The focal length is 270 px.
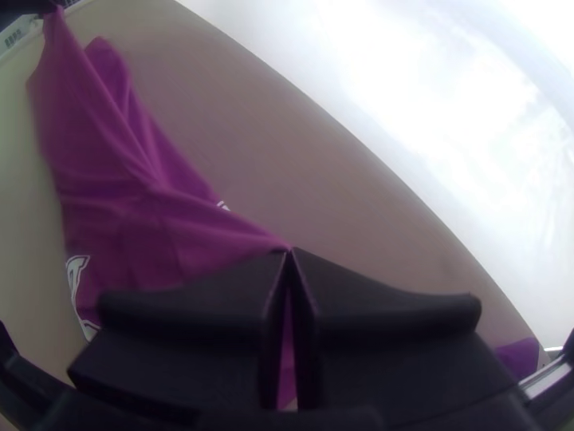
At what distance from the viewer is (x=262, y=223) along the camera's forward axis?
0.268 meters

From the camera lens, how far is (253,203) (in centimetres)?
27.4

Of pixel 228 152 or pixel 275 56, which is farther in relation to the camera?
pixel 275 56

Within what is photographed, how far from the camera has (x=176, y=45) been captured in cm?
34.3

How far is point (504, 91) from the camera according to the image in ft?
0.950

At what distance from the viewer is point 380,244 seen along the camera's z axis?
27.6 cm

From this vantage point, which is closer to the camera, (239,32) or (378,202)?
(378,202)

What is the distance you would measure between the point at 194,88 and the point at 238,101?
0.066m

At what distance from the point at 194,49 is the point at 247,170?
0.230 m

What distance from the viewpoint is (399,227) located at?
0.285 meters

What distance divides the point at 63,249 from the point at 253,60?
350 millimetres

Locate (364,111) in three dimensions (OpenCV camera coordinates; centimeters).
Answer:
(10.5, -13.7, 33.7)

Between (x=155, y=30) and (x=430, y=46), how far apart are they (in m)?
0.479

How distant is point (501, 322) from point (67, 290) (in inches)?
20.13

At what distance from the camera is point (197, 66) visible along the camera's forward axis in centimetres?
33.0

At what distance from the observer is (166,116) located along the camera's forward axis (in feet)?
0.972

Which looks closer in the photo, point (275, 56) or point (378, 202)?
point (378, 202)

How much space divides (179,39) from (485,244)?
54.6cm

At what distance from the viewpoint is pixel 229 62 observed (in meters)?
0.338

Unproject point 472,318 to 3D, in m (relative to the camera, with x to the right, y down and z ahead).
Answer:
(0.033, 0.020, 0.039)

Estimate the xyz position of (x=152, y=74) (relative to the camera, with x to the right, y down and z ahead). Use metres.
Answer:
(-0.193, -0.194, 0.317)
